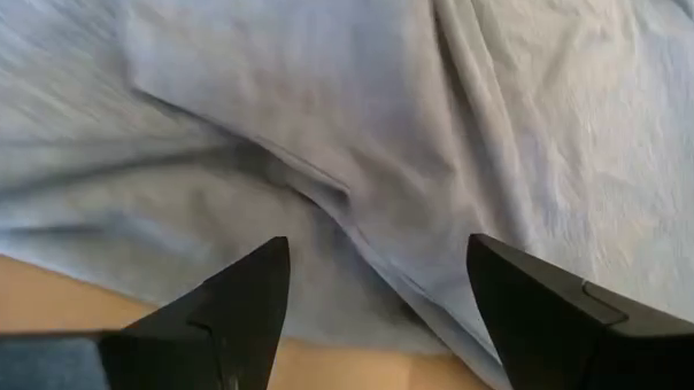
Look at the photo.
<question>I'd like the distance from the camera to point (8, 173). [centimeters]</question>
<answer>Around 9.1 cm.</answer>
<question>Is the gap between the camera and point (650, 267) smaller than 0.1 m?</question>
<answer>no</answer>
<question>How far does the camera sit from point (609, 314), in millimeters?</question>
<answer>It's about 63 mm away.</answer>
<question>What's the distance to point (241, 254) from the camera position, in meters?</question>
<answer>Point (241, 254) sits about 0.116 m away.</answer>
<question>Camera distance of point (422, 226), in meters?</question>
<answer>Maybe 0.151 m.</answer>
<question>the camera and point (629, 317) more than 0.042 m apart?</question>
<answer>yes</answer>
